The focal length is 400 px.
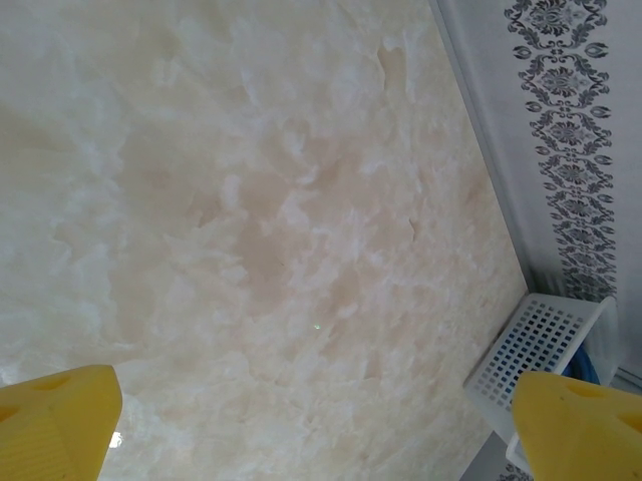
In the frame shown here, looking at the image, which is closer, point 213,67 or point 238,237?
point 213,67

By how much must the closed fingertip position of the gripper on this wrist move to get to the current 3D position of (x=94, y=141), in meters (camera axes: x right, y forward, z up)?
(-0.116, 0.111, 0.088)

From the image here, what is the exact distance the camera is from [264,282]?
30.4 cm

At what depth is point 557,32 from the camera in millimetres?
290

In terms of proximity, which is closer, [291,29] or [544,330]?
[291,29]

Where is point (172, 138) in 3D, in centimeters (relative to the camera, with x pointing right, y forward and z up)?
(-8.2, 22.7, 6.1)

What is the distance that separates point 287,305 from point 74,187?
17.8cm

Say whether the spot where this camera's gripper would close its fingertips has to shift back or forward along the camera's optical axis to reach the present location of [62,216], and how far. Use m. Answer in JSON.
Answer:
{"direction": "forward", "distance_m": 0.114}

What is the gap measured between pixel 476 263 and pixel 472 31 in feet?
0.88

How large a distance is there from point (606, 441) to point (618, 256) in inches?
20.14

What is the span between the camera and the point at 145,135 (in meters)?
0.22

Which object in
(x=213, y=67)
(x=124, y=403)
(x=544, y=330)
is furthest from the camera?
(x=544, y=330)

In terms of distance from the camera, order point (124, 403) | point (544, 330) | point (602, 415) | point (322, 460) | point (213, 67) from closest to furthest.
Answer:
point (602, 415) < point (213, 67) < point (124, 403) < point (322, 460) < point (544, 330)

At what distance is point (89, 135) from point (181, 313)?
0.415ft

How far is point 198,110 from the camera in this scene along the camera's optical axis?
23.0 centimetres

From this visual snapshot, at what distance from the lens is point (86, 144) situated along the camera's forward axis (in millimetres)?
203

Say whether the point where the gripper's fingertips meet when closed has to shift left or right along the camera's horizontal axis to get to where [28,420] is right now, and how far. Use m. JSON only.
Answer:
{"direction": "left", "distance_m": 0.049}

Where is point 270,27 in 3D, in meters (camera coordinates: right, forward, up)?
(-0.027, 0.237, 0.131)

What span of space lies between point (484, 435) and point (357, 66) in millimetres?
736

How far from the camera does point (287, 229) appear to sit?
300mm

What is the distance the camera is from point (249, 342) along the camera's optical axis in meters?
0.32

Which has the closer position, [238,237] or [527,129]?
[238,237]

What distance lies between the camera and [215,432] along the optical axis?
329 millimetres

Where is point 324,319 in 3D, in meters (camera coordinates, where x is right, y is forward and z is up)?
(0.009, 0.360, -0.069)

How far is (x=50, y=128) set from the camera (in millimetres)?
192

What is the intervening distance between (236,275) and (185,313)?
0.144 ft

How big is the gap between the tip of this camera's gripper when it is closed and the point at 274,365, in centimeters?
26.2
